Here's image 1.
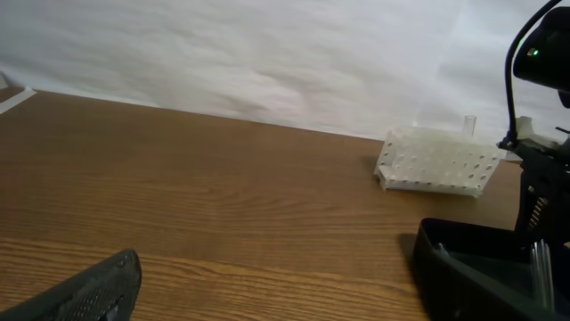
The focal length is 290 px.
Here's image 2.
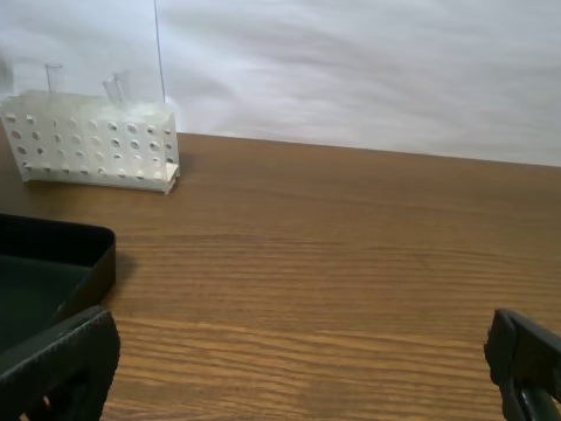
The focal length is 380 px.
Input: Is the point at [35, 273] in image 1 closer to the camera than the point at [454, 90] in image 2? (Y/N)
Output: Y.
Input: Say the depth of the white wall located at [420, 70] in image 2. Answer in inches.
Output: Approximately 21.7 inches.
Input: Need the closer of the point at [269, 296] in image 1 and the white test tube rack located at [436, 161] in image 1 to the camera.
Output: The point at [269, 296] in image 1.
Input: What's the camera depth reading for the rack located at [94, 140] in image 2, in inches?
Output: Approximately 17.5 inches.
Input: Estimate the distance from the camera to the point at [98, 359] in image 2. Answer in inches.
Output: Approximately 3.7 inches.
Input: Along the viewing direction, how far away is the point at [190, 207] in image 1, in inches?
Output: Approximately 14.8 inches.
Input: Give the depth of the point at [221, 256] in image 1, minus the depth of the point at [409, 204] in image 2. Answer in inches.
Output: -6.8 inches.
